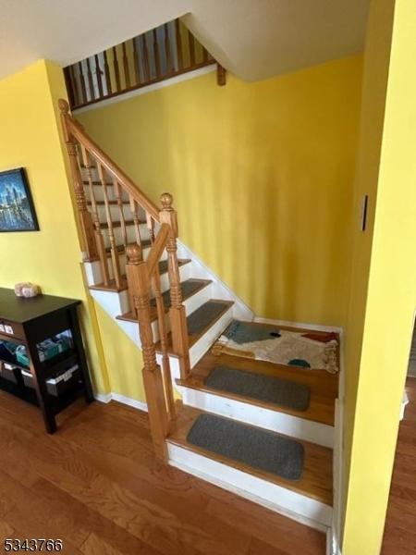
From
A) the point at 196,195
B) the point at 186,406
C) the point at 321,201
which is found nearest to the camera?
the point at 186,406

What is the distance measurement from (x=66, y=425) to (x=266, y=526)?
1430 millimetres

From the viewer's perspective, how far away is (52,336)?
173 centimetres

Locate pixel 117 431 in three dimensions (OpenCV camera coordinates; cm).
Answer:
(-61, 104, 174)

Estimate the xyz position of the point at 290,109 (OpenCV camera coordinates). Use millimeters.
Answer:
(600, -1217, 1868)

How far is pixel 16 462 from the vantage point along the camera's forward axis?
1.55m

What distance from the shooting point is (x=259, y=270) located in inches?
90.0

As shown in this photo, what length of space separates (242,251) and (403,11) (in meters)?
1.85

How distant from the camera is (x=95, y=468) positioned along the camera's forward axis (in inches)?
58.7

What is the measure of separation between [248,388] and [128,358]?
0.89 m

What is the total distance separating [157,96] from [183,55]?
0.37m

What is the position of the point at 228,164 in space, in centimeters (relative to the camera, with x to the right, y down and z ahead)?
(17, -94, 214)

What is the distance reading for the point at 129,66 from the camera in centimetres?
268

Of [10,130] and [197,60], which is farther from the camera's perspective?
[197,60]

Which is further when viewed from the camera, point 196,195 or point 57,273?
point 196,195

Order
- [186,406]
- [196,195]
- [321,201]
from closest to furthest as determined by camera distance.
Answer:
[186,406]
[321,201]
[196,195]

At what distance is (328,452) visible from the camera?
1.29 m

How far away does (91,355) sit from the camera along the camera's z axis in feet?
6.53

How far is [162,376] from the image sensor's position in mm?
1408

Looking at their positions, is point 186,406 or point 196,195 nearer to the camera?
point 186,406

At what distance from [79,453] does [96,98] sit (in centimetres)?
306

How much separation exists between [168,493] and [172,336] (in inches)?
31.3

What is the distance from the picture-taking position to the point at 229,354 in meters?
1.90
